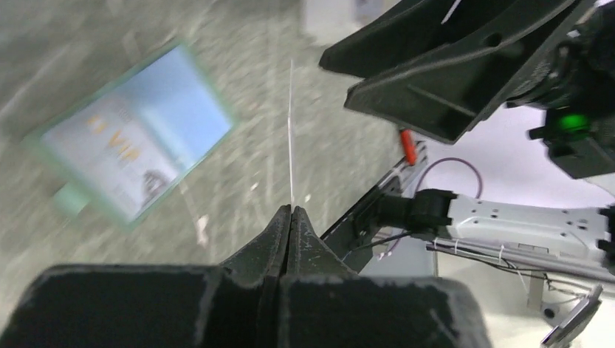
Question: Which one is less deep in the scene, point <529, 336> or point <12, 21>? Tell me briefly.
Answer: Comparing how far point <529, 336> and point <12, 21> are from the camera, the nearer is point <12, 21>.

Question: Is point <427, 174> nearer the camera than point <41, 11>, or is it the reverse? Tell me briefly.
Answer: Out of point <427, 174> and point <41, 11>, closest to the camera is point <41, 11>.

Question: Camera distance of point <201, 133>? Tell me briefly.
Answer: The distance from the camera to point <201, 133> is 0.317 meters.

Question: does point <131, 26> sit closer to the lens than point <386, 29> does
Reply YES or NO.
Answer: NO.

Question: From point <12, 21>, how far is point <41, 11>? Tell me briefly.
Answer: In the real scene, point <12, 21> and point <41, 11> are separated by 0.020 meters, point to point.

